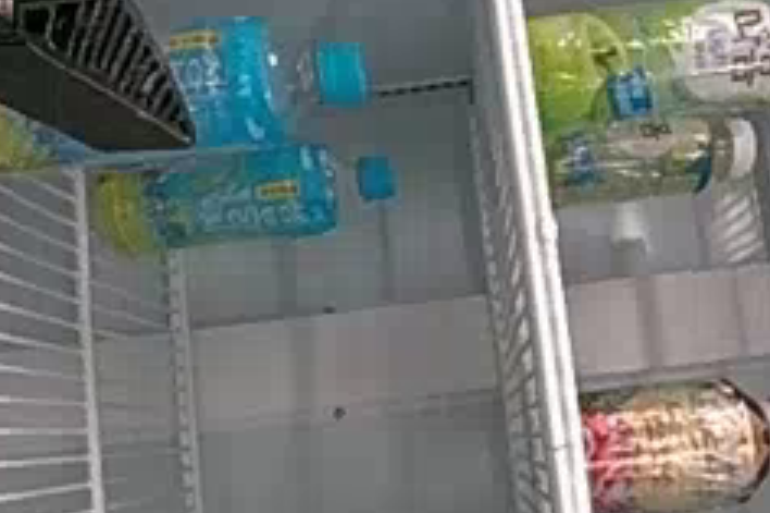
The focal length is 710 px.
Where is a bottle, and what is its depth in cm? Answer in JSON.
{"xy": [686, 446], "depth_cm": 33.4}
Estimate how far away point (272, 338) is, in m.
0.633
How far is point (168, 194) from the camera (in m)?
0.479
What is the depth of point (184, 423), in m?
0.611
